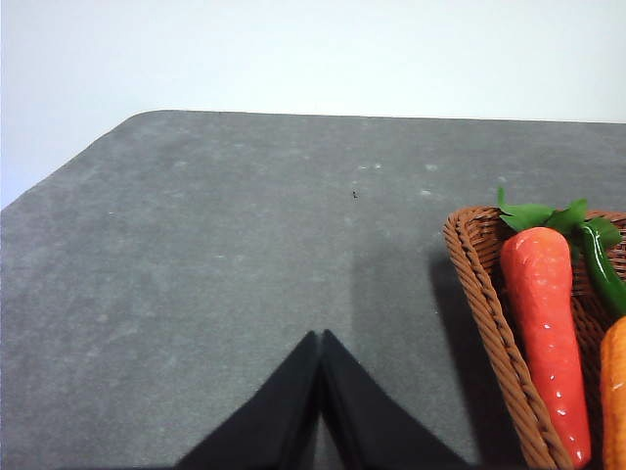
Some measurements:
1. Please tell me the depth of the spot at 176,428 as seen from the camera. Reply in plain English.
Roughly 241 millimetres from the viewpoint.
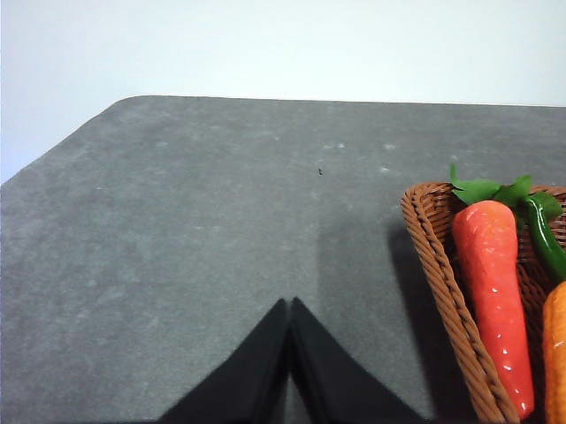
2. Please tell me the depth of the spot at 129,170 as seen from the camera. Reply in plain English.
Roughly 474 millimetres from the viewpoint.
